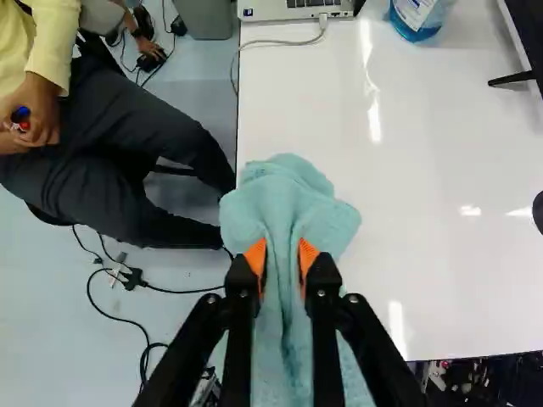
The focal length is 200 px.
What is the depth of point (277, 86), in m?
0.350
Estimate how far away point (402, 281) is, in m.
0.280
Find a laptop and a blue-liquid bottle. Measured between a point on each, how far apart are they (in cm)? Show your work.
Laptop: at (251, 10), depth ≈ 37.3 cm
Blue-liquid bottle: at (417, 19), depth ≈ 32.9 cm
Offset in the image plane ≈ 29.1 cm
Depth offset = 37.3 − 32.9 = 4.4 cm
Straight-line distance = √(offset in the image plane² + depth offset²) = √(29.1² + 4.4²) = 29.4 cm
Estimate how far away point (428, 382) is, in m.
0.820
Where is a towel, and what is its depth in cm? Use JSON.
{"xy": [283, 203], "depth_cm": 18.5}
